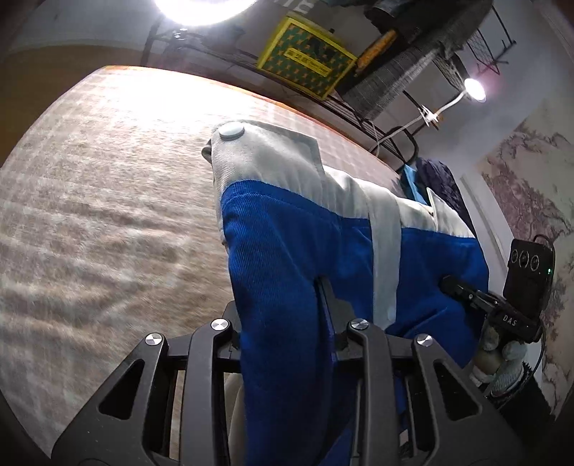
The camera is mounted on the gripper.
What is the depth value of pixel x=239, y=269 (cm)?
8.5 centimeters
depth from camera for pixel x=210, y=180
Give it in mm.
236 millimeters
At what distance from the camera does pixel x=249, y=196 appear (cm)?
9.8 centimeters
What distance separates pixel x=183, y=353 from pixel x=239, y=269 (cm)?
4.0 centimeters
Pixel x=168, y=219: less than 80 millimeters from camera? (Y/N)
N
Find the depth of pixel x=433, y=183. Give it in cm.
45.1 centimeters
